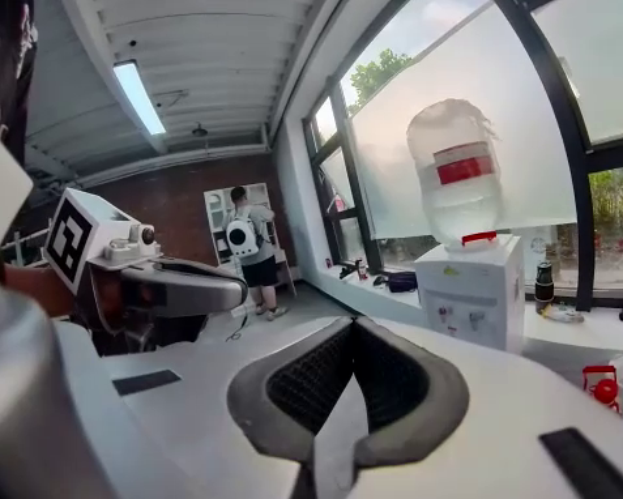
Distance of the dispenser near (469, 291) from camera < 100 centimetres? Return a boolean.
true
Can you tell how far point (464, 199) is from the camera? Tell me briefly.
44.1 centimetres or so.
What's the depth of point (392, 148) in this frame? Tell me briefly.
About 134.5 centimetres.
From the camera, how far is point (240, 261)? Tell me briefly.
Close to 247.2 centimetres.
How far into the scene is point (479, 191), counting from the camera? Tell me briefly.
Roughly 40.9 centimetres from the viewpoint.
